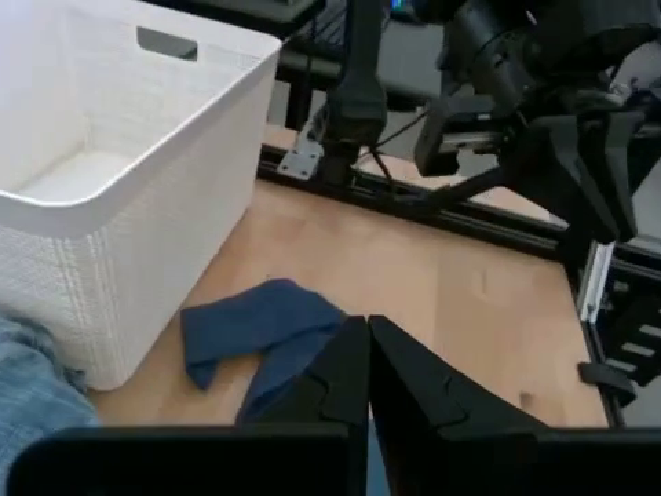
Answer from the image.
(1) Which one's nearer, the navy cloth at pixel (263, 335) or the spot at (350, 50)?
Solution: The navy cloth at pixel (263, 335), I think.
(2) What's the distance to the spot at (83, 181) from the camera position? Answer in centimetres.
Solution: About 57.6 centimetres.
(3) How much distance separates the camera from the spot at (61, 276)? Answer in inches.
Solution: The depth is 10.5 inches.
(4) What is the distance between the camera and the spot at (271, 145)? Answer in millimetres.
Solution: It's 715 millimetres away.
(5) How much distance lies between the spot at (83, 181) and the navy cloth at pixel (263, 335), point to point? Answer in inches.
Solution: 13.5 inches or so.
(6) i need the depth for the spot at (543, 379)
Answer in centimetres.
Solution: About 48.1 centimetres from the camera.
